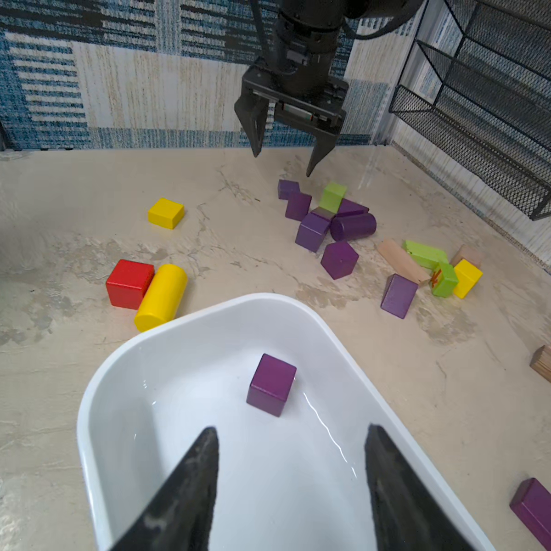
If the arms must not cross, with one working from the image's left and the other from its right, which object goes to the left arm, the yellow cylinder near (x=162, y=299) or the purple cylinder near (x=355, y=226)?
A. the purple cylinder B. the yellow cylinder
B
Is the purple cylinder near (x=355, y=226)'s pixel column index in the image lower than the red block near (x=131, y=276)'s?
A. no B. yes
A
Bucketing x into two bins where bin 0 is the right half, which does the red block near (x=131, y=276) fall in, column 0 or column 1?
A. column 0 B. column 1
B
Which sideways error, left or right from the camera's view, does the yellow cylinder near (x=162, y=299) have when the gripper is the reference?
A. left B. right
A
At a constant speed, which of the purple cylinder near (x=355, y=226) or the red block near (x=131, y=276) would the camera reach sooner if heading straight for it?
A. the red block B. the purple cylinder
A
